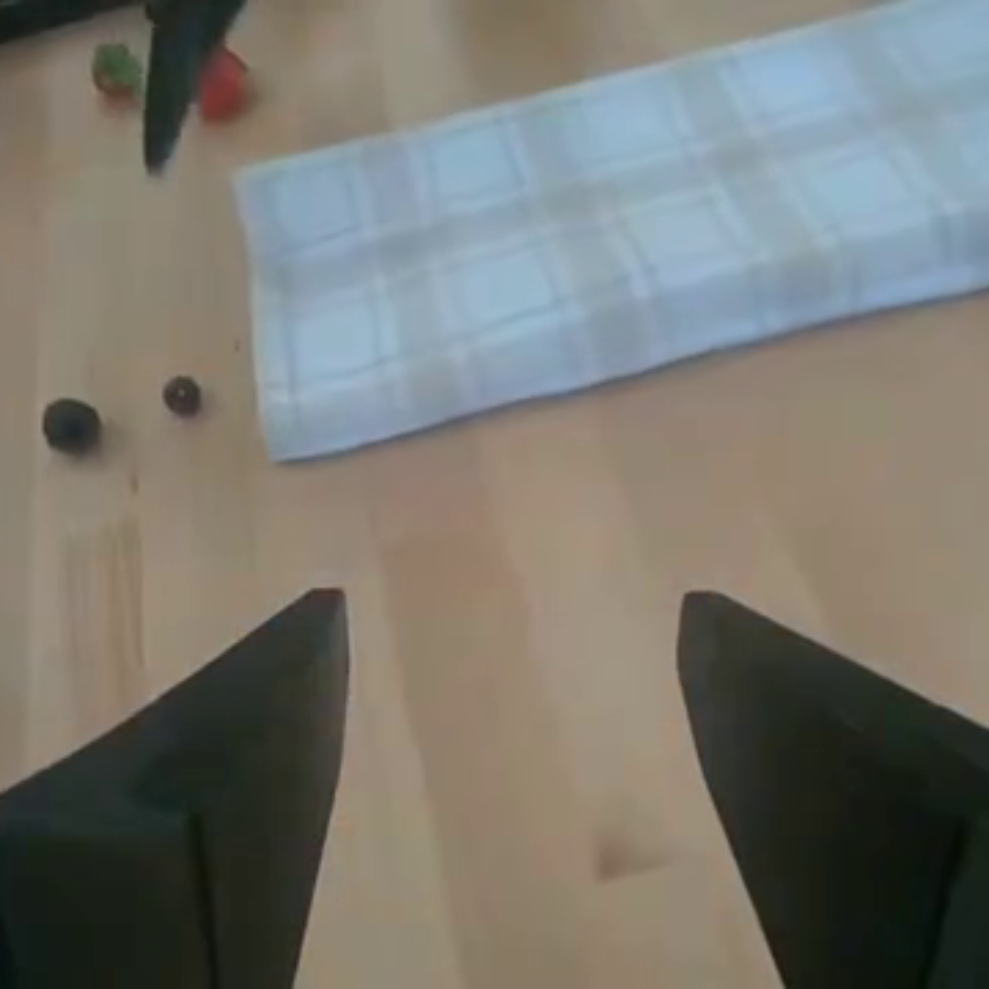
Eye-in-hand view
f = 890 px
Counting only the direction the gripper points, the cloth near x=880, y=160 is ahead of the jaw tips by 29.0 centimeters.
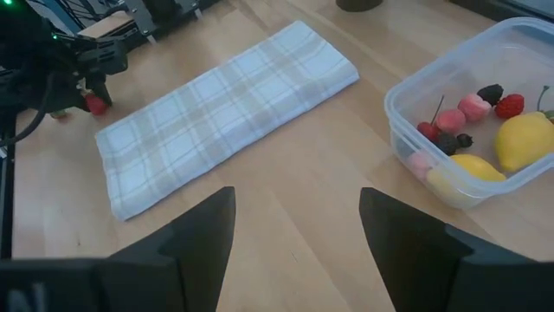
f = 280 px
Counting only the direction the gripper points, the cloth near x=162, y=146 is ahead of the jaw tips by 26.4 centimeters.
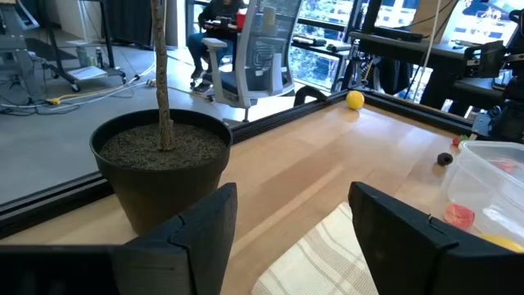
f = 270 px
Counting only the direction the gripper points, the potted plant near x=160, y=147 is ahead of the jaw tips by 12.0 centimeters.
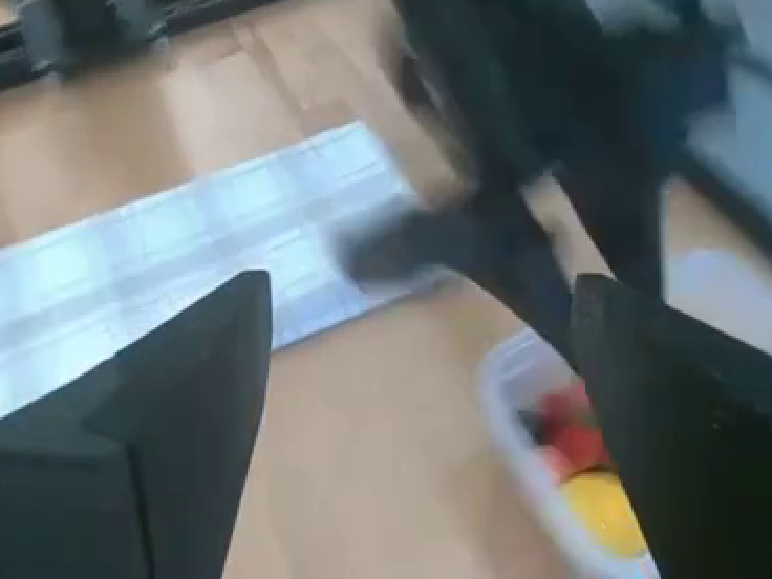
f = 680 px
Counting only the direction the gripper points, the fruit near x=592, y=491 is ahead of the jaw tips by 18.1 centimeters.
